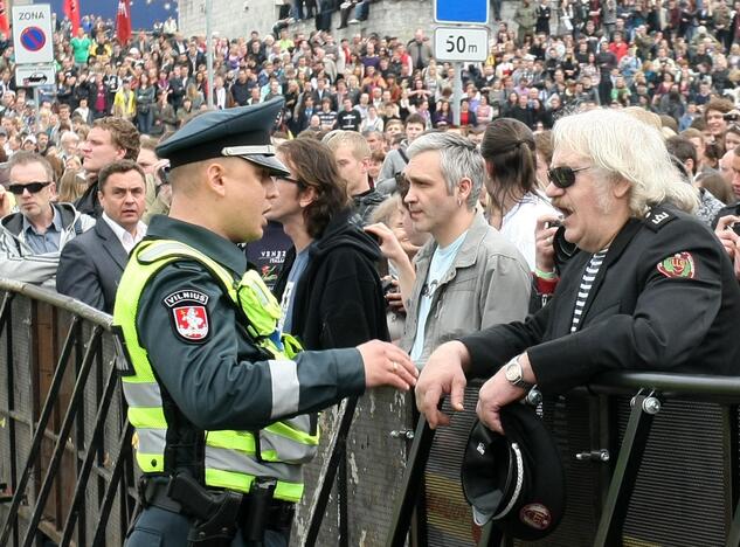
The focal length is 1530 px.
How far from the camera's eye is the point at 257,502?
3773 mm

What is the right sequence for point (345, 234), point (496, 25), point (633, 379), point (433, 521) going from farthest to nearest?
point (496, 25) > point (345, 234) > point (433, 521) > point (633, 379)

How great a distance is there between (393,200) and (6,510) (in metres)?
2.65

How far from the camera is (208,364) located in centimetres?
357

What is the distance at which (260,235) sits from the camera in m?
3.94

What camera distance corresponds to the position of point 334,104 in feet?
109

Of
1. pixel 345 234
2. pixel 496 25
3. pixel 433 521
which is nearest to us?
pixel 433 521

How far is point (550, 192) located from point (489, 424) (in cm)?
70

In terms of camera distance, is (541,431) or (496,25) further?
(496,25)

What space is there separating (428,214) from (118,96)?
107ft

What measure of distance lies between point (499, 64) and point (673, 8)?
6.59 metres

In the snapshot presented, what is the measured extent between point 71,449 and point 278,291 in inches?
51.9

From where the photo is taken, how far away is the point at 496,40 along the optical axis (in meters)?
41.9

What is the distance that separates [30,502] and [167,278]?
425cm

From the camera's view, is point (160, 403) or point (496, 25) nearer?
point (160, 403)

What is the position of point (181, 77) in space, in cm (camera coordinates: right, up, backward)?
(-460, 479, -3750)

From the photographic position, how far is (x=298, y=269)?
6277mm

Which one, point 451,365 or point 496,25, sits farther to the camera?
point 496,25

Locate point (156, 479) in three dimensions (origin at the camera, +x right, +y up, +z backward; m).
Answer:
(-0.54, -0.52, -3.84)

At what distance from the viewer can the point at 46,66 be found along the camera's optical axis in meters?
19.2

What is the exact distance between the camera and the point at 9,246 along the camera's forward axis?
860 cm

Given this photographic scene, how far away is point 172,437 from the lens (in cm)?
379

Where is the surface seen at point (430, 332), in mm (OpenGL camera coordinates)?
(220, -214, -5555)
